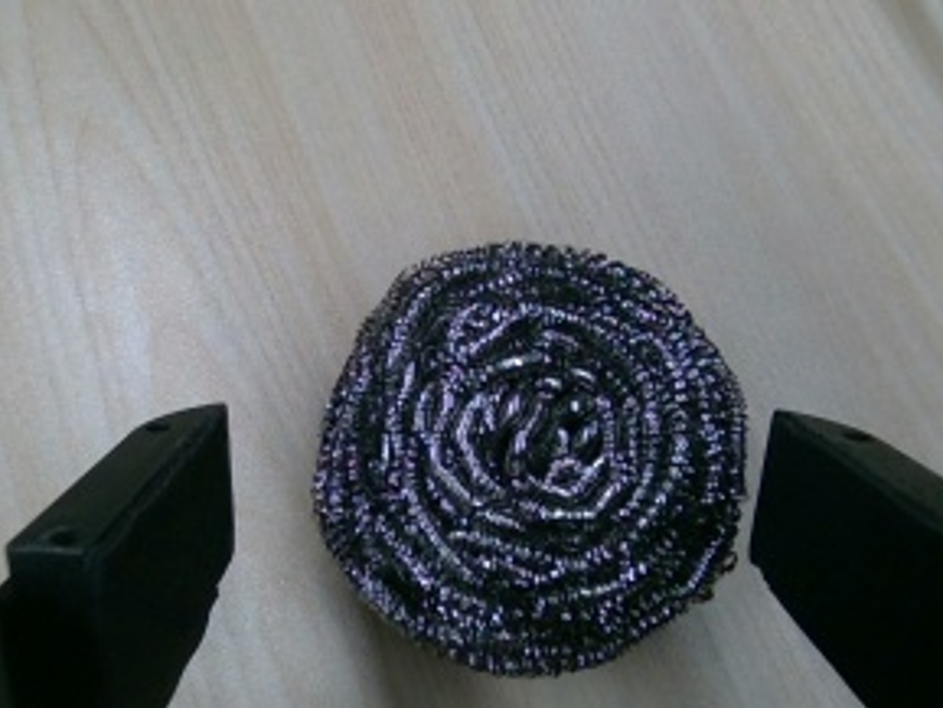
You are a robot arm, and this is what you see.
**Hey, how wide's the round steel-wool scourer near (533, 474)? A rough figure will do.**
6 centimeters

